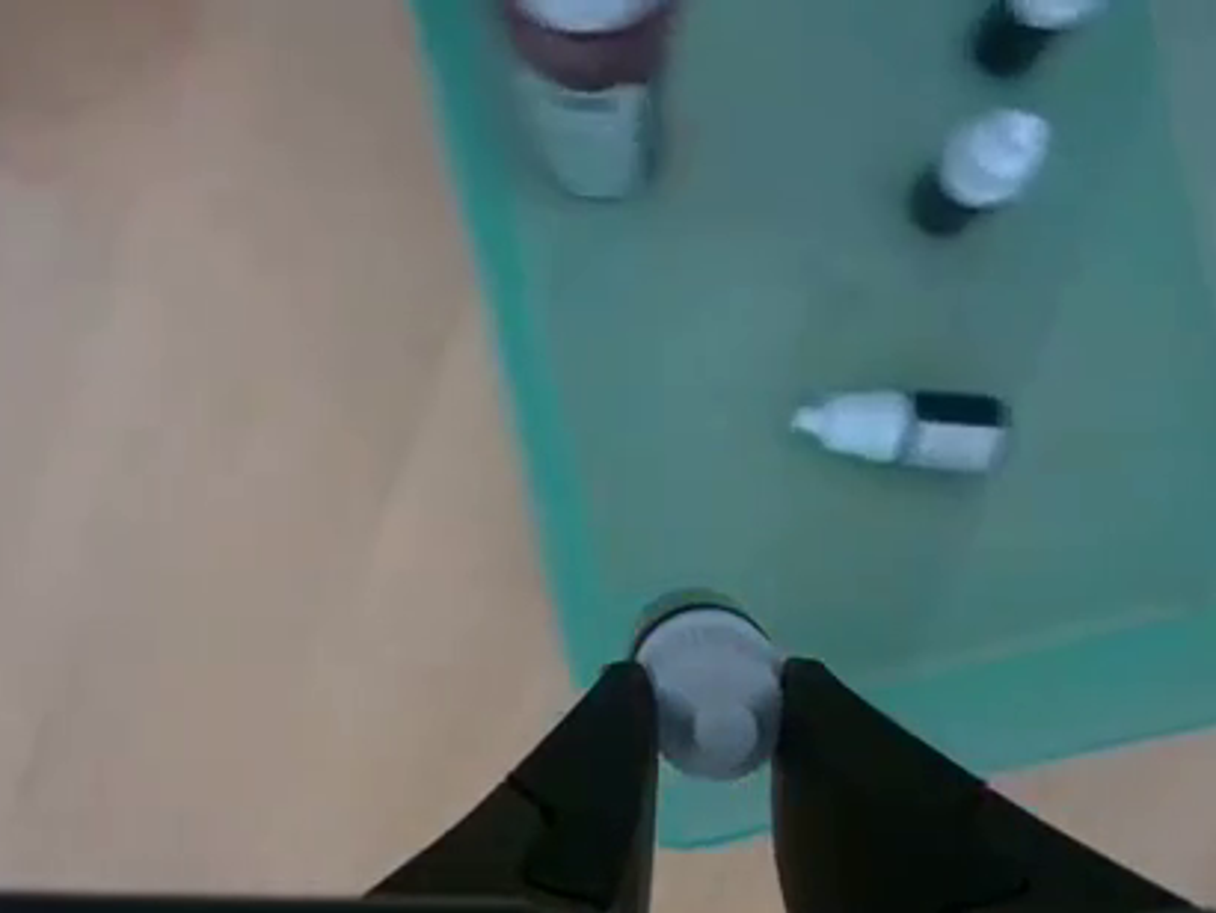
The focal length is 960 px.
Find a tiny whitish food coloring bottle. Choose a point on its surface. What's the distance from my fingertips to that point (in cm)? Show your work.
Where the fingertips would meet: pixel (684, 712), depth ≈ 11.0 cm
Tiny whitish food coloring bottle: pixel (986, 167), depth ≈ 20.4 cm
Ahead = object depth - fingertip depth = 20.4 - 11.0 = 9.4 cm
Right of the fingertips ≈ 7.4 cm
Down from the fingertips ≈ -10.0 cm
Distance = sqrt(ahead^2 + right^2 + down^2) = sqrt(9.4^2 + 7.4^2 + (-10.0)^2) = 15.6 cm
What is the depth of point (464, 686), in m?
0.25
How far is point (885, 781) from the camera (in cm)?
7.5
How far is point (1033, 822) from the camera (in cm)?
6.7
